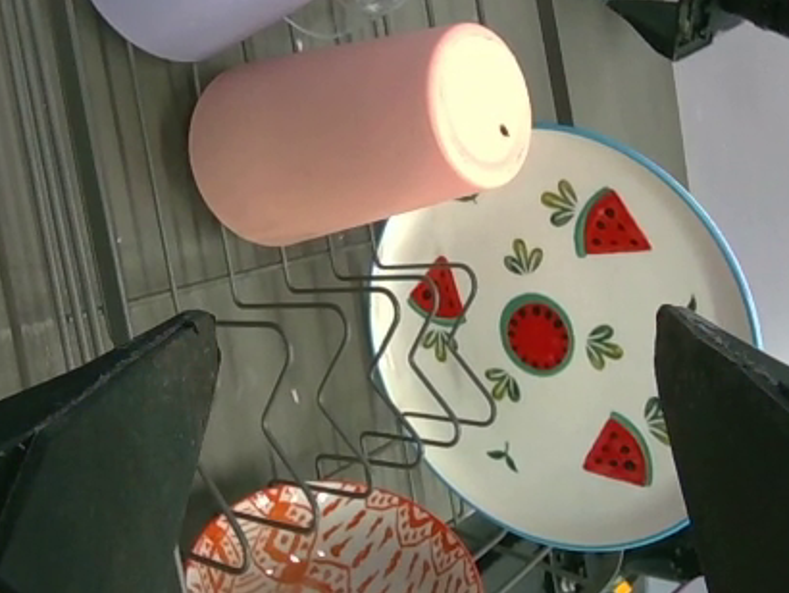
The white plate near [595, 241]: left or right of the hand?
[A] left
[B] right
B

How far does the hand have to reach forward to get level with the white plate?
[A] 52.5 centimetres
[B] 26.8 centimetres
[C] 13.6 centimetres
[D] 103.2 centimetres
C

Determine whether the pink cup near [333, 139] is positioned to the right of the gripper in the frame.
[A] Yes
[B] No
B

How far forward along the approach axis does the pink cup near [333, 139] sit relative to the gripper's fingertips?
[A] 6.2 centimetres
[B] 12.0 centimetres
B

